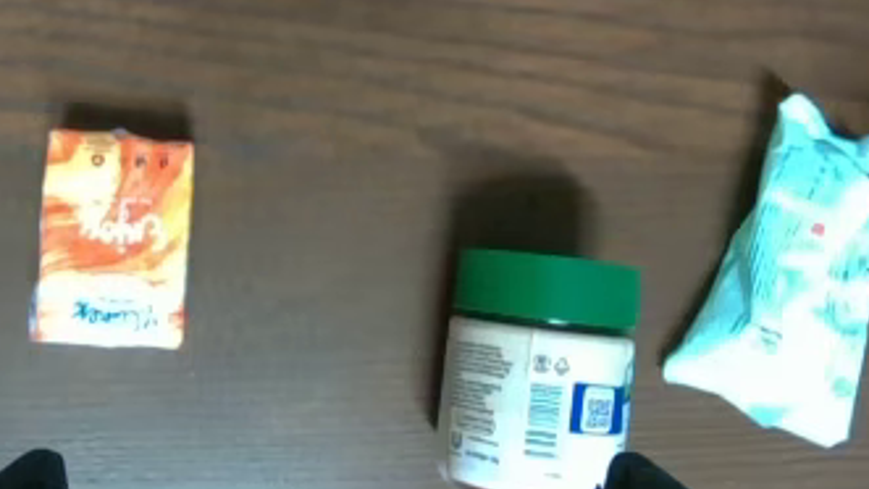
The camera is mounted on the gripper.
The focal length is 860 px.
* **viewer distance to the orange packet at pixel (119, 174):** 0.300 m
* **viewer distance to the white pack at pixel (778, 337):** 0.339 m
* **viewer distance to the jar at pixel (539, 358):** 0.284 m
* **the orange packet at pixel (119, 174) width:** 0.051 m
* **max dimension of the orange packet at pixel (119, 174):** 0.074 m
